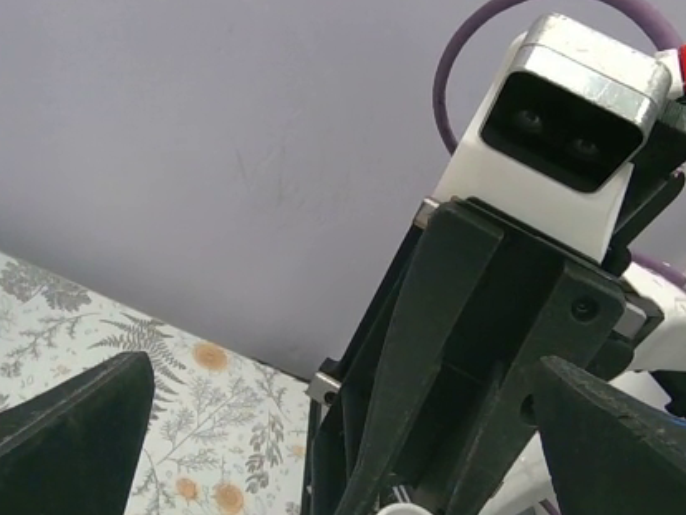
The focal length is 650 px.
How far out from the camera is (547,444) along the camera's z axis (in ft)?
0.45

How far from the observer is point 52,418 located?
0.10 meters

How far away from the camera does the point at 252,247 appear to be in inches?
27.75

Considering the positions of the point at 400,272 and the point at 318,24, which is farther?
the point at 318,24

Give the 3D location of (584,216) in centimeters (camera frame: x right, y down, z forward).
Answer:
(7.6, -1.3, 20.5)

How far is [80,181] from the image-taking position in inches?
26.33

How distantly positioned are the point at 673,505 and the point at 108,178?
2.161 feet

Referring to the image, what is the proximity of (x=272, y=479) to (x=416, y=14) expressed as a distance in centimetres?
45.1

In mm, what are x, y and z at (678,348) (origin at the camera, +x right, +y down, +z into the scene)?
(210, 57, 400)

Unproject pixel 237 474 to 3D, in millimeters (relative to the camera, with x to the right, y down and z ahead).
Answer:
(-98, 203, 598)

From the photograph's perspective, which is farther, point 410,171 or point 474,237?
point 410,171

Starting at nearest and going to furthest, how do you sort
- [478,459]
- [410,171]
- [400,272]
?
1. [478,459]
2. [400,272]
3. [410,171]

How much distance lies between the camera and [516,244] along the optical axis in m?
0.20

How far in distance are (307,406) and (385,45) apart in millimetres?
388

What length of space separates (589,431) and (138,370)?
91 mm

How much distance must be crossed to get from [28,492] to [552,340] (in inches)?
5.69

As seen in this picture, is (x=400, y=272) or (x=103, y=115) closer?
(x=400, y=272)

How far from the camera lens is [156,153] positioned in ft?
2.15

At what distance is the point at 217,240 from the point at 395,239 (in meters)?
0.19

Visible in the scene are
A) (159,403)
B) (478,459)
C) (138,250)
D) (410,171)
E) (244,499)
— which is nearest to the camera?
(478,459)

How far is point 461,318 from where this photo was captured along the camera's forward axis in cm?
19.6

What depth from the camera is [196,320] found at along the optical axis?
75.0 centimetres

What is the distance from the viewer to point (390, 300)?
0.699 ft
